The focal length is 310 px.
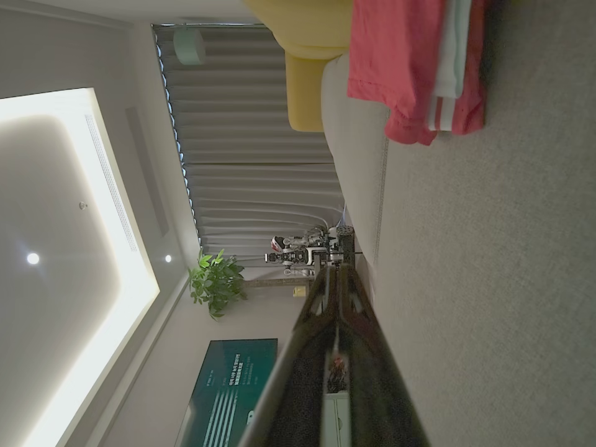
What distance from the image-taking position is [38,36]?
7.844ft

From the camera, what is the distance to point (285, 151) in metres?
3.953

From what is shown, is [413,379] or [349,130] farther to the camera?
[349,130]

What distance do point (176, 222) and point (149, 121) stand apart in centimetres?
130.2

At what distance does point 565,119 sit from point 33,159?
10.690ft

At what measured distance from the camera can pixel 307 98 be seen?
2.787m

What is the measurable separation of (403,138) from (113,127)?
3.698 meters

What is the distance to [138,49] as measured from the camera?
352.8 cm

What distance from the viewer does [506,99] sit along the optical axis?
164 mm

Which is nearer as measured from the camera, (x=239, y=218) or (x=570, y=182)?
(x=570, y=182)

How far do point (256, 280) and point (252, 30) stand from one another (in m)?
2.855

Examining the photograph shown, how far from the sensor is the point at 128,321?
3.291 m

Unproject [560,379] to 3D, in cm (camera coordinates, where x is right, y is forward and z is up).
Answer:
(13.4, 13.4, -7.9)

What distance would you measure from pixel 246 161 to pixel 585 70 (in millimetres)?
4046

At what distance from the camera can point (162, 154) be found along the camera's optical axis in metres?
4.012

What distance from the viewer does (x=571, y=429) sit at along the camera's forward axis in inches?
5.04

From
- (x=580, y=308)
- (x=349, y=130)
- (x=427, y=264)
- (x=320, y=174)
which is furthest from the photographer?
(x=320, y=174)

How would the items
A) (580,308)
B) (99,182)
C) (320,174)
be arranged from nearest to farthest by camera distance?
(580,308)
(99,182)
(320,174)

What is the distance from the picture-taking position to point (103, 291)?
325.4 centimetres

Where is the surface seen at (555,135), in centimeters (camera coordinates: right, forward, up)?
(12.2, 13.4, 4.3)

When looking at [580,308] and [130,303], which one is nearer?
[580,308]

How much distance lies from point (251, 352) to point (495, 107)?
131.27 inches

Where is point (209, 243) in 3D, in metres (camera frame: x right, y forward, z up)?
(-1.267, 4.586, -0.302)
